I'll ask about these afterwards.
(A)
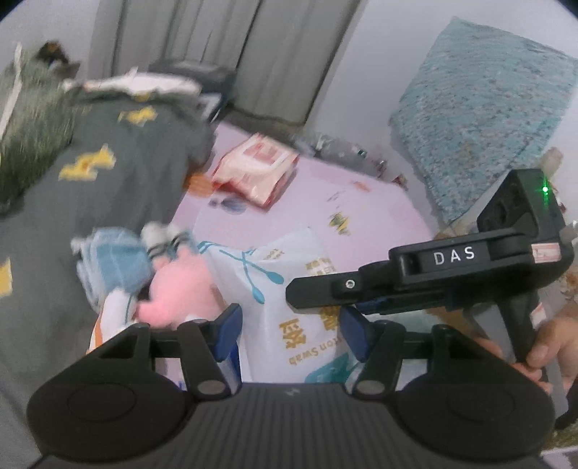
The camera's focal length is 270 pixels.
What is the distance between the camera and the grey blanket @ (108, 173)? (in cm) 26
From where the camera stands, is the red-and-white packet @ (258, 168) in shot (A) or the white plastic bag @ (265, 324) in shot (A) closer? white plastic bag
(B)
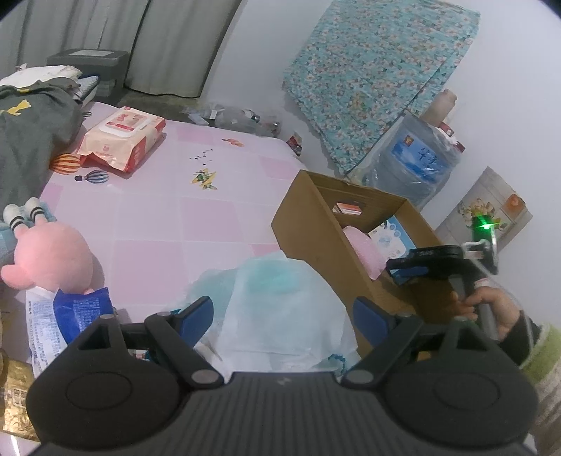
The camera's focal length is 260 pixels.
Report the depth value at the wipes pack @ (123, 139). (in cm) 35
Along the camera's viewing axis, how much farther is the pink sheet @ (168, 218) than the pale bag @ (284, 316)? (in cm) 16
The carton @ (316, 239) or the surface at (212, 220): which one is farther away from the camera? surface at (212, 220)
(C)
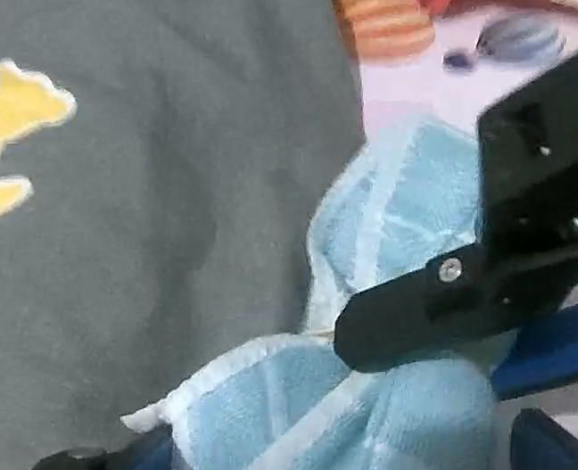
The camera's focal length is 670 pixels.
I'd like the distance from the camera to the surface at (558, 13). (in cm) 30
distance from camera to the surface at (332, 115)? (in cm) 25
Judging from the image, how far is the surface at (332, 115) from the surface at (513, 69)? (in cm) 10
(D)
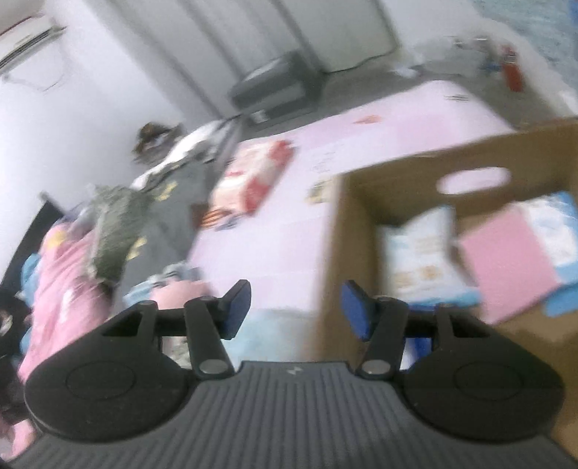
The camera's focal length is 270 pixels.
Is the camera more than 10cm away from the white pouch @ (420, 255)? yes
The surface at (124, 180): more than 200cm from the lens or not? yes
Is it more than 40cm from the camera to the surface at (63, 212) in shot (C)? no
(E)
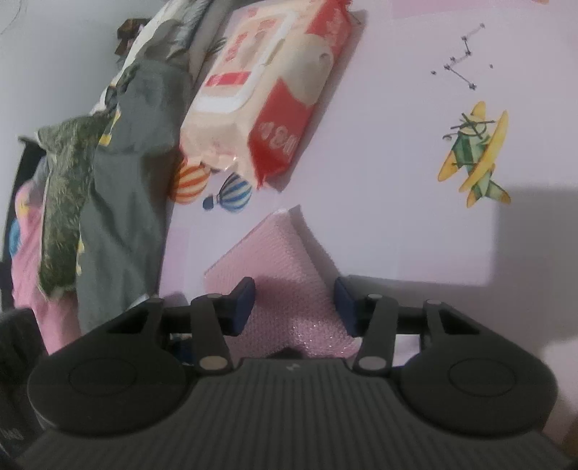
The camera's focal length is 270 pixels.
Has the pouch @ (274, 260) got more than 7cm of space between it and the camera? yes
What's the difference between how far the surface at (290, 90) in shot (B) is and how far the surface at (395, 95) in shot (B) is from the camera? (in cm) 70
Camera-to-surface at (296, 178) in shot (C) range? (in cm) 22
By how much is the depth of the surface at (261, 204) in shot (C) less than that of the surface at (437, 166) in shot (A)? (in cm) 116
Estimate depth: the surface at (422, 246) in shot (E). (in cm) 15
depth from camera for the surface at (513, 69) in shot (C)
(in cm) 29
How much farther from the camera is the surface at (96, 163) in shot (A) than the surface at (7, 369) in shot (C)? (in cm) 9
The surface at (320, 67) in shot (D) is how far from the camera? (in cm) 204
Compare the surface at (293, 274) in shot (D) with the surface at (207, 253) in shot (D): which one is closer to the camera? surface at (293, 274) in shot (D)
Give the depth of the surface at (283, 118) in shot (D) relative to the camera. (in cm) 188
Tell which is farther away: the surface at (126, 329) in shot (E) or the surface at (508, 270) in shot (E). surface at (508, 270) in shot (E)
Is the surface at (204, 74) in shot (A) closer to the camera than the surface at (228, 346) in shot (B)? no
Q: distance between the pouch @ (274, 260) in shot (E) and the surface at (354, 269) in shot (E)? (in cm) 5
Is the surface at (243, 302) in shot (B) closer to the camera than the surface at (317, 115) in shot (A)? yes
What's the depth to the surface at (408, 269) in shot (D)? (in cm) 27
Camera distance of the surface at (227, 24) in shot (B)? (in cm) 155
